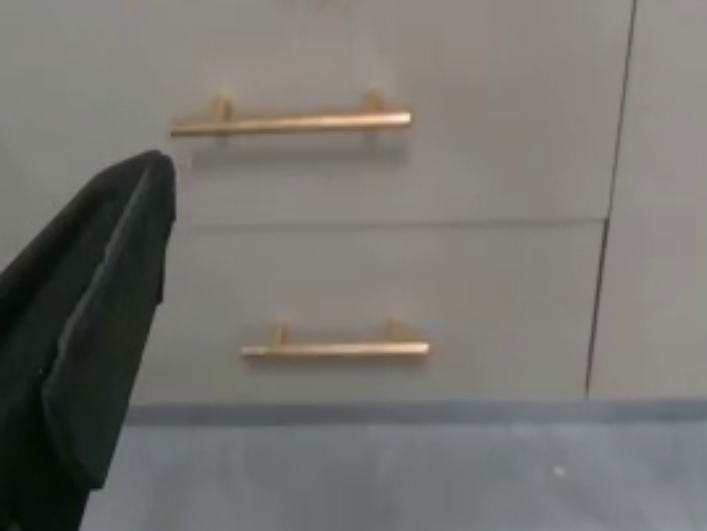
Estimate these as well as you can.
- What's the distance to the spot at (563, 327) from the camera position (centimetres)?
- 67.2 cm
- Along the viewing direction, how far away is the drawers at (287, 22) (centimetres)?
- 48.2 cm
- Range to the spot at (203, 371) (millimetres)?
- 754 mm
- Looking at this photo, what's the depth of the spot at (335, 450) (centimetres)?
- 83.0 cm
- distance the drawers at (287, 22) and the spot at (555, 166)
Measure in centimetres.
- 19.3 cm
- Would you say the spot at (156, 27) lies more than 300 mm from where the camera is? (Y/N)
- Y
